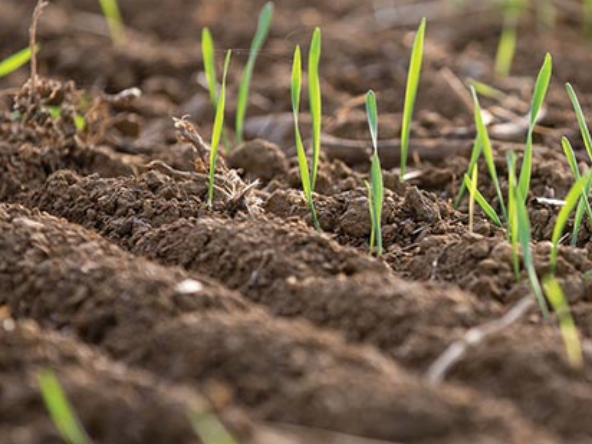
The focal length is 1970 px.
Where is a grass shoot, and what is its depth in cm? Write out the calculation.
Pixel: (313, 119)
Edge pixels: (313, 30), (316, 227)
Apparent span = sqrt((316 - 313)^2 + (227 - 30)^2) = 197 px
Actual span: about 8.5 cm
Depth = focal length * actual span / apparent span = 1970 * 8.5 / 197 = 85.0 cm
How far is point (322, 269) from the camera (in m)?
0.808
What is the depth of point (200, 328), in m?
0.749
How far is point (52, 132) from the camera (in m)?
0.927
